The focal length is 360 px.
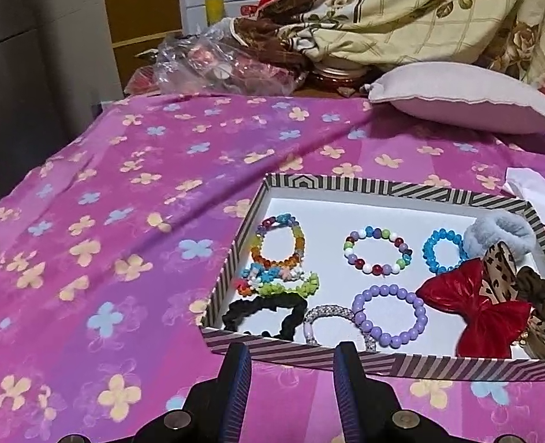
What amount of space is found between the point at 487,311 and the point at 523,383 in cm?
7.3

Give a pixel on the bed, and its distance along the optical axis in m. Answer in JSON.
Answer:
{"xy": [108, 197], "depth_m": 0.499}

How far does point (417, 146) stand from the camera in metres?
0.55

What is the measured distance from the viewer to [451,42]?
752mm

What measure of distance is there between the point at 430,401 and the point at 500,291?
0.396 ft

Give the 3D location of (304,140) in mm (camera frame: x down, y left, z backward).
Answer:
(-125, -48, -534)

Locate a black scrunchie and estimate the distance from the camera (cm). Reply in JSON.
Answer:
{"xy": [264, 315], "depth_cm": 30.3}

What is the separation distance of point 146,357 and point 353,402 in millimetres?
244

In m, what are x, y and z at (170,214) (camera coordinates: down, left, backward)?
(-0.010, 0.125, -0.423)

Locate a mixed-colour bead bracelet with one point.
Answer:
(377, 252)

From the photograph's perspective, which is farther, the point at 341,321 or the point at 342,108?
the point at 342,108

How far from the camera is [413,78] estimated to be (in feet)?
1.76

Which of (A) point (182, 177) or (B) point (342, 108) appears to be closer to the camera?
(A) point (182, 177)

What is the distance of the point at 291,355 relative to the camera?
0.25m

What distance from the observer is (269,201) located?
43.4 centimetres

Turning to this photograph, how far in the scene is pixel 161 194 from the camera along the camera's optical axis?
0.48 meters

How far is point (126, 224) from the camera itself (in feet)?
1.36

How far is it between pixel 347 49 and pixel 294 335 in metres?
0.79

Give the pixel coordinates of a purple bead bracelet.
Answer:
[388,315]

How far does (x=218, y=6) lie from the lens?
1065mm

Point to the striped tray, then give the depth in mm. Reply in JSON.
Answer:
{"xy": [235, 249], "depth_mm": 332}

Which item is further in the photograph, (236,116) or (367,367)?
(236,116)

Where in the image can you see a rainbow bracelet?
(279,240)
